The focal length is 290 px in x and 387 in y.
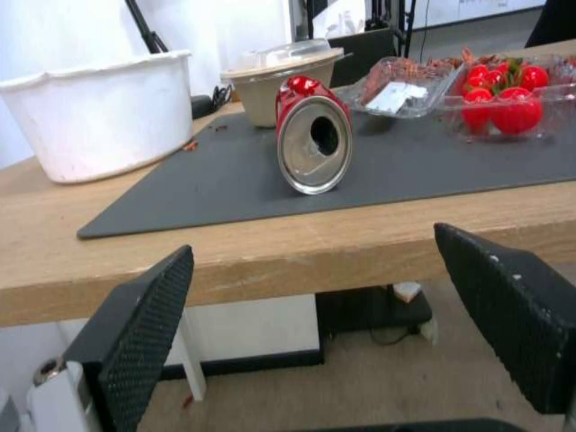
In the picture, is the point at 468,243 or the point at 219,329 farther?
the point at 219,329

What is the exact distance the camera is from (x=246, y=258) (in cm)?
16.9

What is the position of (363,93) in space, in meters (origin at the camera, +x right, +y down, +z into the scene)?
(0.095, -0.115, 0.363)

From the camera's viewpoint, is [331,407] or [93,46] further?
[331,407]

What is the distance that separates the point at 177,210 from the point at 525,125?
11.14 inches

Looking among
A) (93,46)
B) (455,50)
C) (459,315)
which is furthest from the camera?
(455,50)

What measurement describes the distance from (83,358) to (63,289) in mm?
149

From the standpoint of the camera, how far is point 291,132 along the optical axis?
204 millimetres

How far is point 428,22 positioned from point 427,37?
0.178 m

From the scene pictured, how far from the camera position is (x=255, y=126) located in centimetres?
43.4

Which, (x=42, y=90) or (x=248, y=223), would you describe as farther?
(x=42, y=90)

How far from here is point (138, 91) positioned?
327mm

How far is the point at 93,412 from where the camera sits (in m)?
0.065

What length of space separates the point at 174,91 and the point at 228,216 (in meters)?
0.219

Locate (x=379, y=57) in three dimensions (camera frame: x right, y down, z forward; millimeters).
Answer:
(206, -269, 655)

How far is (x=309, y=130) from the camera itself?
0.204 meters

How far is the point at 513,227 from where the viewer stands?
15.3 cm

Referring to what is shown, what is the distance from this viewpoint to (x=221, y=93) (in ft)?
2.259

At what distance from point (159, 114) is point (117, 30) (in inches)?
21.03

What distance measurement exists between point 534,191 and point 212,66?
2.393ft

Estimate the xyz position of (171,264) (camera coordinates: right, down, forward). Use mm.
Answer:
(-39, 12, 98)

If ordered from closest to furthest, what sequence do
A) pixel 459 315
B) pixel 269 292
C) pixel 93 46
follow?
pixel 269 292 → pixel 93 46 → pixel 459 315

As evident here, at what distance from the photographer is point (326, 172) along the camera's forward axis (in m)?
0.215
